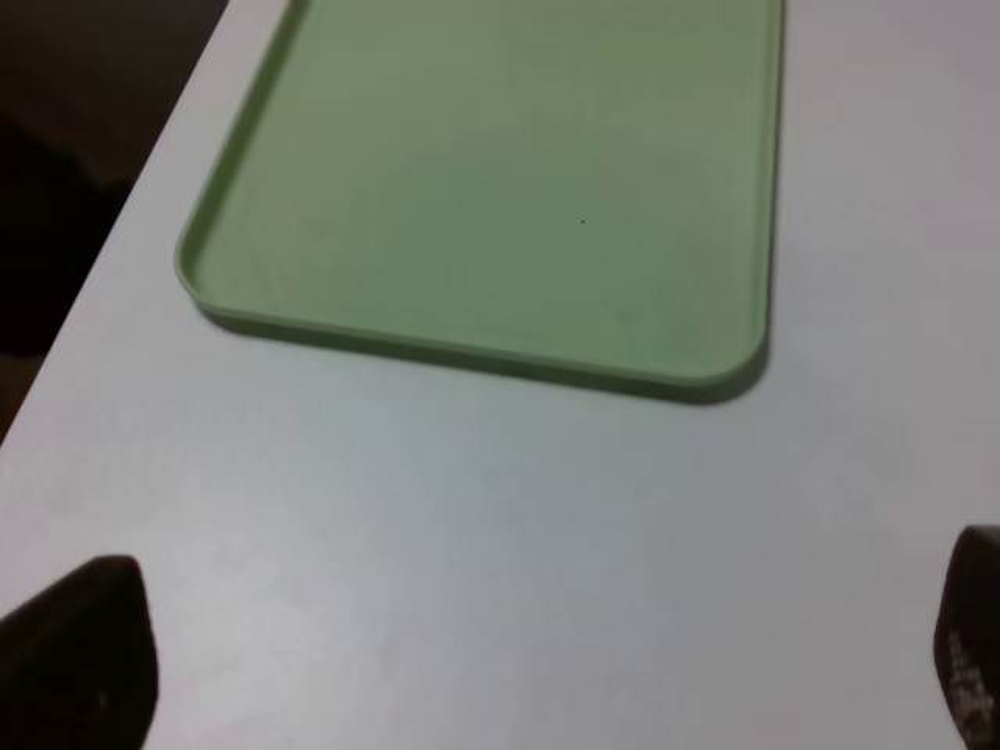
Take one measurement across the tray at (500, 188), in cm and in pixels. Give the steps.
True size: about 24.1 cm
Edges: (212, 176), (773, 203)
Size in pixels = sqrt((773 - 212)^2 + (203 - 176)^2) = 562 px
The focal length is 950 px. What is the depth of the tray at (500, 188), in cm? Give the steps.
Depth = focal length * true size / size in pixels = 950 * 24.1 / 562 = 40.7 cm
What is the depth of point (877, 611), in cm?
32.2
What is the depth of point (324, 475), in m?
0.352
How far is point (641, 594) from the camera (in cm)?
32.7
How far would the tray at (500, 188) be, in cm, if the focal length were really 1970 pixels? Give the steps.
Depth = focal length * true size / size in pixels = 1970 * 24.1 / 562 = 84.5 cm
